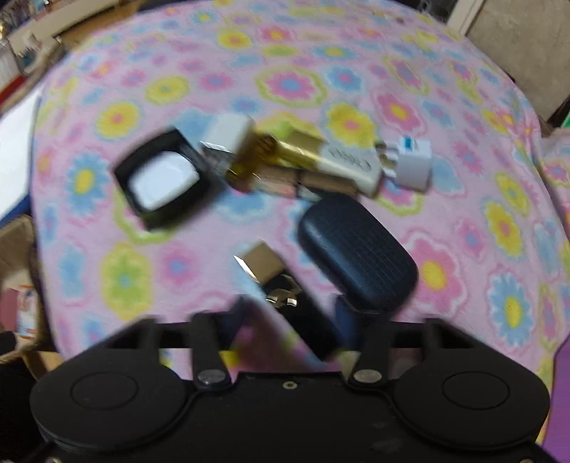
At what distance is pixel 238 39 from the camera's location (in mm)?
300

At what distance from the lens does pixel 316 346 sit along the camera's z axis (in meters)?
0.14

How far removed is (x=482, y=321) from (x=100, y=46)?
2.122ft

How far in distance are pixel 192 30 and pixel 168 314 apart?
0.43m

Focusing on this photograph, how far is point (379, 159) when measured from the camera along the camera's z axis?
0.21 m

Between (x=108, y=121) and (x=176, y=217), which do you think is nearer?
(x=176, y=217)

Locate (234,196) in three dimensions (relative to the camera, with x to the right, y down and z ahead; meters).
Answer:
(-0.043, -0.029, 0.194)

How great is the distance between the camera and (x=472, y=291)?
0.568 ft

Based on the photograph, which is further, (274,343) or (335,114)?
(335,114)

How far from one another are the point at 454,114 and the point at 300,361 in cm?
32.5

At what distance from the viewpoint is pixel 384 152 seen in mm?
204

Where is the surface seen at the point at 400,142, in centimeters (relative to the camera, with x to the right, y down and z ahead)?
(8.5, -7.3, 18.8)

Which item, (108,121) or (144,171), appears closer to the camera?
(144,171)

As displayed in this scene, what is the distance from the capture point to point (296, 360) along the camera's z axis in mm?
153

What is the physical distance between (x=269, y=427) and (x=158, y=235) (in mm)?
168

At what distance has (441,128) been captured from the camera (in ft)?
0.82

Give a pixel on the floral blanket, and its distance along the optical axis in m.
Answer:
(462,107), 0.281 m

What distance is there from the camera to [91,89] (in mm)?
236
